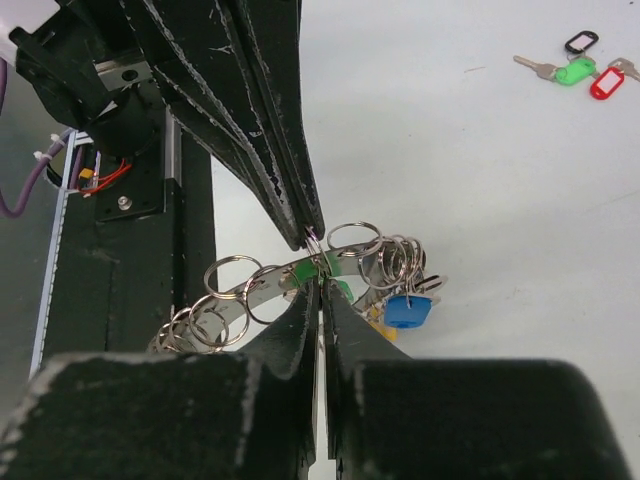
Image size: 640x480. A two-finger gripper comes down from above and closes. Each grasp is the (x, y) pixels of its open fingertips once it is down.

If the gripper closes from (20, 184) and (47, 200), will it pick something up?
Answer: Yes

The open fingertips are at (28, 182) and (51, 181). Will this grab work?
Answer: Yes

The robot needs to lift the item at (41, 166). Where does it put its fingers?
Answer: [[20, 182], [58, 181]]

